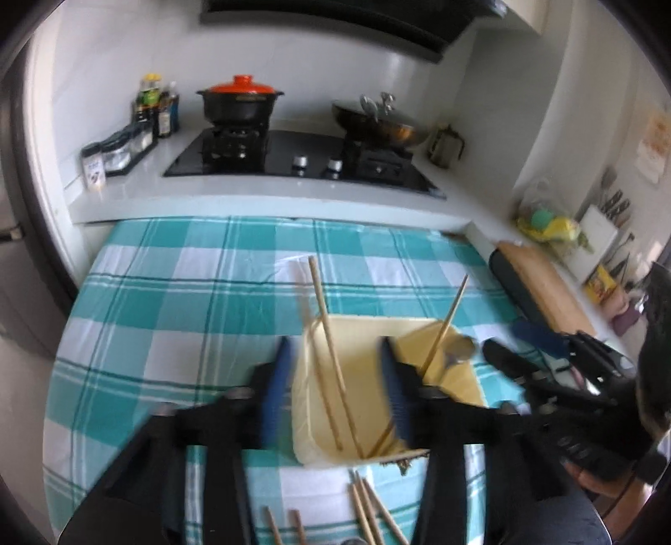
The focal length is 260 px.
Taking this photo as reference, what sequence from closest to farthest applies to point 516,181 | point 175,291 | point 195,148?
point 175,291 → point 195,148 → point 516,181

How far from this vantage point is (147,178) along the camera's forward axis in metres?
0.47

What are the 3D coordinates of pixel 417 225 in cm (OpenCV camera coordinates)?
(20.7, -13.0, 61.2)

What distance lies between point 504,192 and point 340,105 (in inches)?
24.24

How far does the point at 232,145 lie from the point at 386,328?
63.7cm

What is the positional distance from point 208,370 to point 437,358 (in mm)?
269

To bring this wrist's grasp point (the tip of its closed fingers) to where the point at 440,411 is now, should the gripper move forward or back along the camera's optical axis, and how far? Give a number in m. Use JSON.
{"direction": "back", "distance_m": 0.059}

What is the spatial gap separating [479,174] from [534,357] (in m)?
0.72

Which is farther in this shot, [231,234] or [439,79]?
[439,79]

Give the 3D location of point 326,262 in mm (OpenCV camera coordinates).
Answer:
(-13, -27, 468)

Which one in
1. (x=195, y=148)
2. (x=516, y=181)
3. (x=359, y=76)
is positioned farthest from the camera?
(x=359, y=76)

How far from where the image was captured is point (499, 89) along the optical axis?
62.9 cm

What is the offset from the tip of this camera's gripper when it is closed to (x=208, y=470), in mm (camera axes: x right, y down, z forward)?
(-31, 14, -84)

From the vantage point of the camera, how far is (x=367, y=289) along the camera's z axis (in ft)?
1.45

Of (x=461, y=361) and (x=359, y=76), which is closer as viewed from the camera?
(x=461, y=361)

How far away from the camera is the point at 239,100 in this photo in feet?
1.68

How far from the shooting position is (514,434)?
0.179 feet

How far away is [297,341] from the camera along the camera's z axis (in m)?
0.34

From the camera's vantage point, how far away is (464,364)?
0.732ft

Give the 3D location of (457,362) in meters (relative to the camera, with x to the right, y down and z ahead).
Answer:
(0.124, 0.085, 0.227)

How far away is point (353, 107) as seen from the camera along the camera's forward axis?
60.7 cm

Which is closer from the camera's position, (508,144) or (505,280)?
(505,280)

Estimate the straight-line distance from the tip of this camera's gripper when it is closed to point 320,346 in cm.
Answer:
9.8

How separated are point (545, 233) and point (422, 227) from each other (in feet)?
1.47

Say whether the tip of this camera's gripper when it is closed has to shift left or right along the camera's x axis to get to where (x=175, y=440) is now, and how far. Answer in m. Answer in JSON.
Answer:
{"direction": "left", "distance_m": 0.050}

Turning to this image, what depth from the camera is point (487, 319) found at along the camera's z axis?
450mm

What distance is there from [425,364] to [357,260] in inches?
11.14
